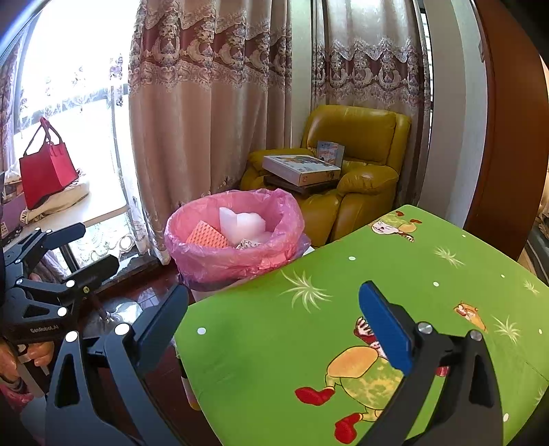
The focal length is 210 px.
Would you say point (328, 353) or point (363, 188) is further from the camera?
point (363, 188)

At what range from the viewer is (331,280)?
27.8 cm

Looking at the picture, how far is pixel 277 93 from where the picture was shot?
140.4cm

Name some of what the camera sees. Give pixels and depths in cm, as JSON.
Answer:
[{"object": "green table", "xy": [394, 285], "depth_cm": 25.6}]

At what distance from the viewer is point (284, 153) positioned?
1.376 meters

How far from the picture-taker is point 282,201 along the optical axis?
407 millimetres

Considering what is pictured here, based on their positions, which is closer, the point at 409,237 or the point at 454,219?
the point at 409,237

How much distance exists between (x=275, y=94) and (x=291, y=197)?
140.7 centimetres

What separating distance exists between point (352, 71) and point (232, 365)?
6.840 feet

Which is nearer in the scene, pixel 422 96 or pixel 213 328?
pixel 213 328

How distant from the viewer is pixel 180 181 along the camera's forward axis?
43.92 inches

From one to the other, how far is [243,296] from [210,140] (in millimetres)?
1224

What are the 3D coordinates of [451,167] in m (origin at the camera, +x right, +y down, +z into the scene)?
(1.199, -0.391, 1.016)

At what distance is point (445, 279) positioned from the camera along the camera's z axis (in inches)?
9.80

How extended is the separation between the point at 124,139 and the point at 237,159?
0.814m

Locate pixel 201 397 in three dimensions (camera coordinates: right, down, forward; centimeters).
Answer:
(-6.8, 16.1, 14.1)

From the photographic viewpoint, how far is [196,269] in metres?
0.284

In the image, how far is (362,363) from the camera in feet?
0.545
